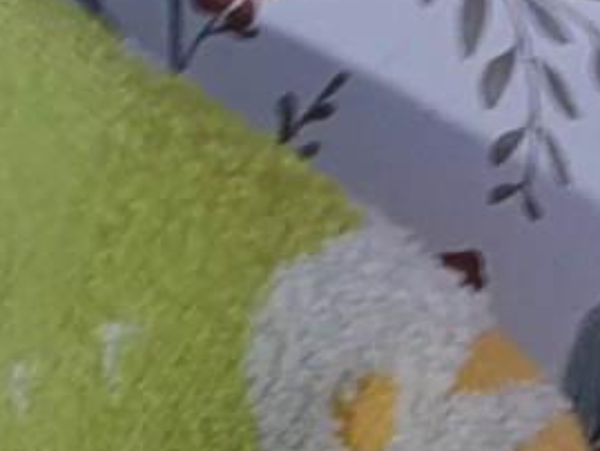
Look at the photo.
The range from the camera to the spot at (494, 248) is 9.2 centimeters.
The spot at (375, 222) lies at roughly 7.7 centimeters from the camera.
Out of the spot at (262, 103) and the spot at (378, 385), closest to the camera is the spot at (378, 385).
The distance of the spot at (375, 222) from the spot at (239, 434) is about 2.6 centimeters.
